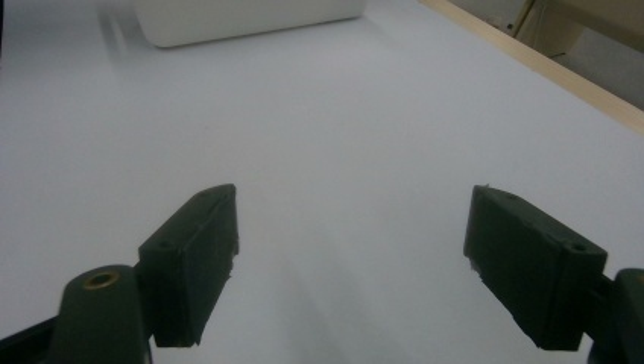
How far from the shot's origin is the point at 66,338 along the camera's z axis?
0.156ft

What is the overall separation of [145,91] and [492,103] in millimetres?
326

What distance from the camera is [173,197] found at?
0.722 feet

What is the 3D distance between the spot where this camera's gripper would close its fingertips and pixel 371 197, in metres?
0.124

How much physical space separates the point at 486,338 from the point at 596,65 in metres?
2.343

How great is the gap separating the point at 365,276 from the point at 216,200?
0.132 metres

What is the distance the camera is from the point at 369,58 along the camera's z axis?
1.186 feet

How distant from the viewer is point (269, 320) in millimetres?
174

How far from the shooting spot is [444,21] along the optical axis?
17.36 inches

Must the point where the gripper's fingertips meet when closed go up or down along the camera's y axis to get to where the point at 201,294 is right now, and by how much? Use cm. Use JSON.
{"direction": "down", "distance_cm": 1.8}

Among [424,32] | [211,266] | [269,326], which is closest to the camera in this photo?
[211,266]

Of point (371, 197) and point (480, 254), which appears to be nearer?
point (480, 254)

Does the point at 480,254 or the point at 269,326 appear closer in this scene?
the point at 480,254

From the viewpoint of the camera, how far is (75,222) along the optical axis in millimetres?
202

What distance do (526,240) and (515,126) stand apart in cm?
26.9

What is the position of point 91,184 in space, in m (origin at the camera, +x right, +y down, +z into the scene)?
(-0.155, 0.002, 0.222)

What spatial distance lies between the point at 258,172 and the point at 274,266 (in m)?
0.076

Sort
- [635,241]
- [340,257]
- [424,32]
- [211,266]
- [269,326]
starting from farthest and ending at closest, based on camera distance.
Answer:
[424,32], [635,241], [340,257], [269,326], [211,266]

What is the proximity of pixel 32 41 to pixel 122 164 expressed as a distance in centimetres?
21.2

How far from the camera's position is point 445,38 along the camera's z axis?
409mm

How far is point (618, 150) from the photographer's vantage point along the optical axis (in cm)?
28.9

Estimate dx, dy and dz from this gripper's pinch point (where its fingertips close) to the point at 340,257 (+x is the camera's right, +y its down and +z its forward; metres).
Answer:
(0.003, 0.040, 0.089)

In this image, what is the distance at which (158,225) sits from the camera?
206 millimetres

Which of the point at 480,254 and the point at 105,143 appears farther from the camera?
the point at 105,143

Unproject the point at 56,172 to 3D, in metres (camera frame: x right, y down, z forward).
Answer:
(-0.182, -0.007, 0.226)

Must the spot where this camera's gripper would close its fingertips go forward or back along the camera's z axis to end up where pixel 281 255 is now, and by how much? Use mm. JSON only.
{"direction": "forward", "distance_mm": 87}

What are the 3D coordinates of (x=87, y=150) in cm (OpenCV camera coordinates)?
(-17.2, -2.3, 24.0)
